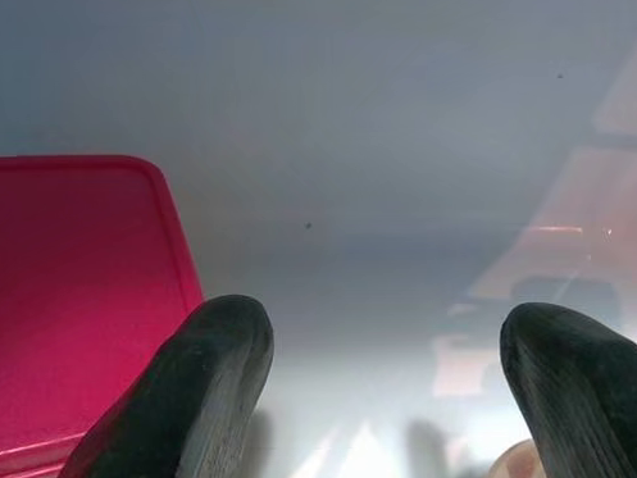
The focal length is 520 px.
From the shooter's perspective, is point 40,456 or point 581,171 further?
point 581,171

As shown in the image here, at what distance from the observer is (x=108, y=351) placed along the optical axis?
12.2 cm

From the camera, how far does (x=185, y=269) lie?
0.146 m

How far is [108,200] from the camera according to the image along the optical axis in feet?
0.520

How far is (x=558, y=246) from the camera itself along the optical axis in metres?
0.289

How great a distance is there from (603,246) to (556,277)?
0.047 metres

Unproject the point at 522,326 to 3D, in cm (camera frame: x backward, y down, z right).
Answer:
(-9.1, 1.6, 3.7)

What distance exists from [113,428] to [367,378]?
0.155 m

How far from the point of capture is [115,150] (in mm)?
198

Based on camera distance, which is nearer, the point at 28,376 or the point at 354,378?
the point at 28,376

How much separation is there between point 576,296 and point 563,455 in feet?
0.715

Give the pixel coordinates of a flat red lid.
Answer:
(44, 300)

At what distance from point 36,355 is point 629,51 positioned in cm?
26.9

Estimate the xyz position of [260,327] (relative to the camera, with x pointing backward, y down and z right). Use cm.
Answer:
(-9.6, 1.6, -1.0)

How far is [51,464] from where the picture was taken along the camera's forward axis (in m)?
0.104

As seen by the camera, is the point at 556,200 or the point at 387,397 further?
the point at 556,200

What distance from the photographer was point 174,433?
0.060 meters

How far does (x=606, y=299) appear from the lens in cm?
26.9
